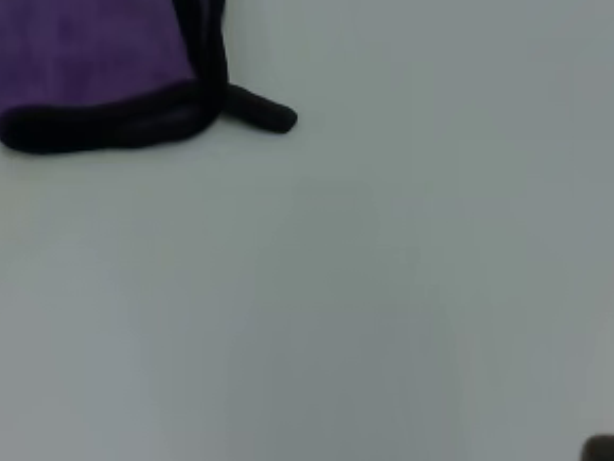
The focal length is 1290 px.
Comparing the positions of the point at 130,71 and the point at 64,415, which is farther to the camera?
the point at 130,71

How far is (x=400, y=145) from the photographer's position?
58.3 centimetres

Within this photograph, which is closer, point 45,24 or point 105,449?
point 105,449

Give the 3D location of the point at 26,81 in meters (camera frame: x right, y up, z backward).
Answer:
(-0.123, 0.065, -0.559)

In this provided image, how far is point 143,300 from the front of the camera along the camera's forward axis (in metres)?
0.534

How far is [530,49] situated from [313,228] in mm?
146

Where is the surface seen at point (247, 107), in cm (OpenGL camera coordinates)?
(-2.7, 5.6, -57.9)

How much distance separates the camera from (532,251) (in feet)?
1.834

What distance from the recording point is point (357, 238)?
55.6cm

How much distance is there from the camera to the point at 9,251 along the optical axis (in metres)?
0.541

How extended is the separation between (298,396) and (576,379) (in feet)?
0.369

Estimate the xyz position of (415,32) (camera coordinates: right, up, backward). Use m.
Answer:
(0.052, 0.095, -0.618)

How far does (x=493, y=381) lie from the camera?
526 mm

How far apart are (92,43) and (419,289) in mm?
182

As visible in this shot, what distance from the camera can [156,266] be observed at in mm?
542

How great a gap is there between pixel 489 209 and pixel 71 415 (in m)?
0.200

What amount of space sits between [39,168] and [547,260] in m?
0.223

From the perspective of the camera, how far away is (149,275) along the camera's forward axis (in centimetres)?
54.0

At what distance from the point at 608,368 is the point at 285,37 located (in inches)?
8.35

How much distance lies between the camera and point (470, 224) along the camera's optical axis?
564 mm
